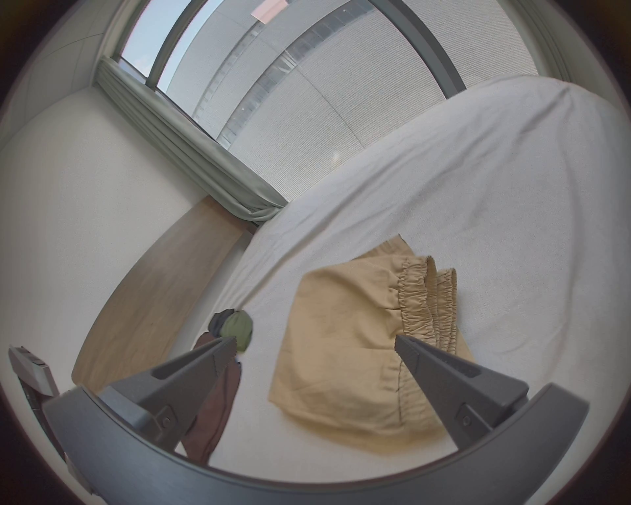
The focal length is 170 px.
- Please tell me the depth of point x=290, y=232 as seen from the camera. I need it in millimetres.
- 692mm
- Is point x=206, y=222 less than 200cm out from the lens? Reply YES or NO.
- YES
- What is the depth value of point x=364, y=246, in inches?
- 12.3in
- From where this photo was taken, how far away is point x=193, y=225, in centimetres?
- 95.1cm
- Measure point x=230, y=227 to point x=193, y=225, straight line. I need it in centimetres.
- 26.9cm
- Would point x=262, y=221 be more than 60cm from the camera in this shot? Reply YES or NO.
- YES
